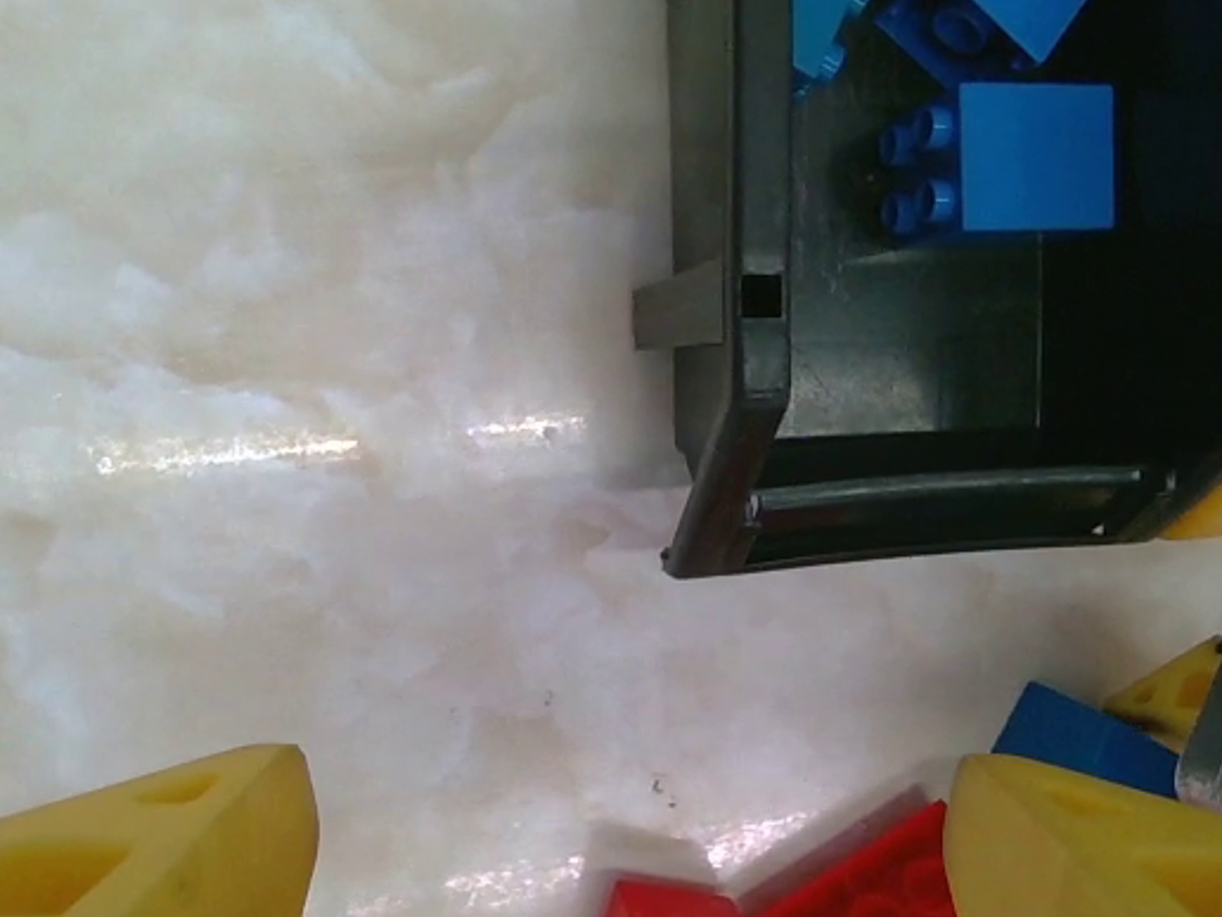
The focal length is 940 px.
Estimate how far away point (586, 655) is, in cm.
22.8
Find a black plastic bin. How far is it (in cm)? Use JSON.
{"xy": [884, 401], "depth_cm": 23.7}
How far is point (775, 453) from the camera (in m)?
0.230
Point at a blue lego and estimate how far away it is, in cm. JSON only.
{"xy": [1000, 155], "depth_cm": 20.2}
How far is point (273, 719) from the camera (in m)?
0.213
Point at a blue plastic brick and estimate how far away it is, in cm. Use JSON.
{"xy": [1052, 728], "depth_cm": 23.6}
